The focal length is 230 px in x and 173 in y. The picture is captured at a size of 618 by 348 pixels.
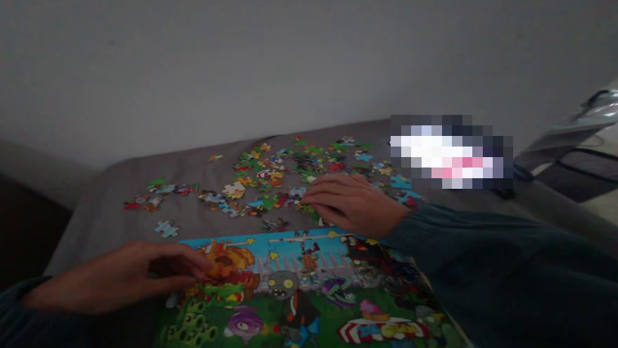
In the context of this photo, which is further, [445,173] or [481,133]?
[481,133]

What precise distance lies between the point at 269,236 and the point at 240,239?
39 mm

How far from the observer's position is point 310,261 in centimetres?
27.2

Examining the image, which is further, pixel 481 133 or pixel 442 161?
pixel 481 133

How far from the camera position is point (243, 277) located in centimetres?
24.3

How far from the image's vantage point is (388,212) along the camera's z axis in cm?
27.5

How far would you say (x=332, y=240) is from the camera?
297 mm

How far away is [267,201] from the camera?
341mm

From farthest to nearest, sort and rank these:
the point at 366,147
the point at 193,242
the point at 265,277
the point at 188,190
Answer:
the point at 366,147, the point at 188,190, the point at 193,242, the point at 265,277

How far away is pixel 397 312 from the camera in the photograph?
234mm

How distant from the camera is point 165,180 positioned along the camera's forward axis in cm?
35.8

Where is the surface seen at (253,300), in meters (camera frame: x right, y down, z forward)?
(-0.057, 0.179, 0.224)

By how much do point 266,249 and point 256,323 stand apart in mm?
98

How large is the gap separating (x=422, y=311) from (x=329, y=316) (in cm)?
9.0

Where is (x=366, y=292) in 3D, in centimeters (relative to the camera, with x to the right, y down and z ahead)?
(5.9, 16.6, 24.6)

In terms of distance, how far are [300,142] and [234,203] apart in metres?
0.220

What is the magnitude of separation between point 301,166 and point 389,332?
0.983 feet

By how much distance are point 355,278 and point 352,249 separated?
44 mm

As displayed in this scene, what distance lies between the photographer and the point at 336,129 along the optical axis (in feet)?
1.656

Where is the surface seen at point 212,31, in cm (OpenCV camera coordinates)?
(-26.1, -51.0, 59.5)

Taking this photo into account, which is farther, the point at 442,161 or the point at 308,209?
the point at 442,161

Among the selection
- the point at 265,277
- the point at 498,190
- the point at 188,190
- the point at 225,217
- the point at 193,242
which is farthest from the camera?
the point at 498,190

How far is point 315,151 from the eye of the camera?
17.65 inches
